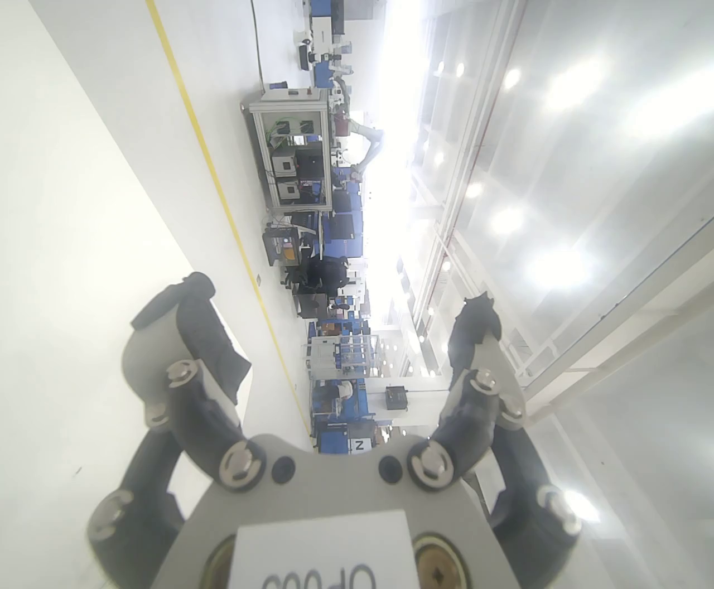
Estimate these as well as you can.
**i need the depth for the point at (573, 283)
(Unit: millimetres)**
4127 millimetres

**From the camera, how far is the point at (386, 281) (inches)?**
282.3 inches

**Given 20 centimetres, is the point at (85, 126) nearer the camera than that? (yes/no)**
no

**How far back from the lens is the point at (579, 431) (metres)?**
5.024 metres

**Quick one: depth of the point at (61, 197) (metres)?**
0.298 metres

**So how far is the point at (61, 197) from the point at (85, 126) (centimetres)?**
10.8 centimetres

